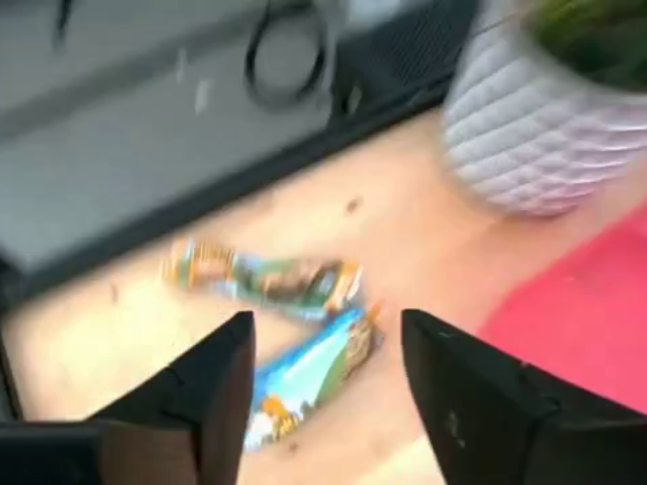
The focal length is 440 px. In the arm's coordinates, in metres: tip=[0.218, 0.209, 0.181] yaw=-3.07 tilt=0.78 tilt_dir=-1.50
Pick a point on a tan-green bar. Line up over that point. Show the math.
Tan-green bar: at (260, 275)
Going straight down, the gripper lands at: (302, 398)
Offset right in the picture ≈ -0.029 m
Offset up in the picture ≈ 0.085 m
Picture right, in the arm's axes = (cos(yaw), sin(yaw)) = (cos(-3.07), sin(-3.07)) = (-0.997, -0.072)
Picture up, in the arm's axes = (-sin(yaw), cos(yaw)) = (0.072, -0.997)
Move = offset right × picture right + offset up × picture up = -0.029 × (-0.997, -0.072) + 0.085 × (0.072, -0.997) = (0.035, -0.083) m
Target = tip + move = (0.218, 0.209) + (0.035, -0.083) = (0.253, 0.126) m
Distance to move = √(0.035² + (-0.083)²) = 0.090 m
Lined up to begin with (within 0.02 m)? 0.090 ≥ 0.02, so no
